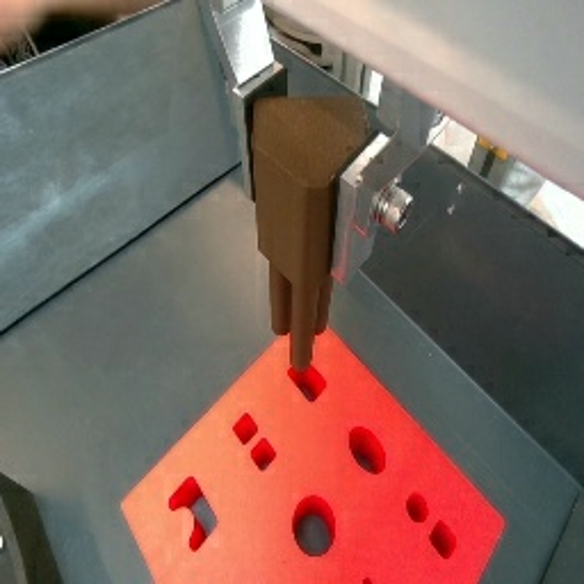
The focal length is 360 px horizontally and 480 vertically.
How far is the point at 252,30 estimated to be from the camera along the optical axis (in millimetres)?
121

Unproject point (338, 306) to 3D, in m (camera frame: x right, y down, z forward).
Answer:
(0.068, 0.014, 0.452)

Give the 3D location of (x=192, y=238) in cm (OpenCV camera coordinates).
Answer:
(-13.3, -5.8, 51.2)

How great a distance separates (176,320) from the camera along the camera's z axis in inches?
17.54

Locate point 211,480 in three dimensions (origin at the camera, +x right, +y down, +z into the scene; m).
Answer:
(-0.065, 0.123, 0.308)

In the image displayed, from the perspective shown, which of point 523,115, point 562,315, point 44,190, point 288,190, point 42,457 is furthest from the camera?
point 44,190

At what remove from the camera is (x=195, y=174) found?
0.552 m

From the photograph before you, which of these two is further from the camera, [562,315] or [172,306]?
[172,306]

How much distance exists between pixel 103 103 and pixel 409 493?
0.507 m

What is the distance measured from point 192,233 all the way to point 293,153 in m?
0.426

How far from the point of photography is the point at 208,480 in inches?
12.12

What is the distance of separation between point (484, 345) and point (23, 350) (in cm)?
53.2

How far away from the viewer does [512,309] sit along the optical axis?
339 mm

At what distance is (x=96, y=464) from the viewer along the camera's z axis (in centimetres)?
36.4

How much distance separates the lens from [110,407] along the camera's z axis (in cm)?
39.2

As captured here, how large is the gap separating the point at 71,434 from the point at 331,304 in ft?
1.034

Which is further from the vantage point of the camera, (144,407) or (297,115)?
(144,407)

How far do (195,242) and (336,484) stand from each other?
320 mm

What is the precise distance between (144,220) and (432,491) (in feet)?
1.459

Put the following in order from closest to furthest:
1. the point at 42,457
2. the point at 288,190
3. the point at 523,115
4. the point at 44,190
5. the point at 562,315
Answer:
the point at 523,115 → the point at 288,190 → the point at 562,315 → the point at 42,457 → the point at 44,190

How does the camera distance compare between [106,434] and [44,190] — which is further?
[44,190]

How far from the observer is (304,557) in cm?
28.0

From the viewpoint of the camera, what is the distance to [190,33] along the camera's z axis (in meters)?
0.524
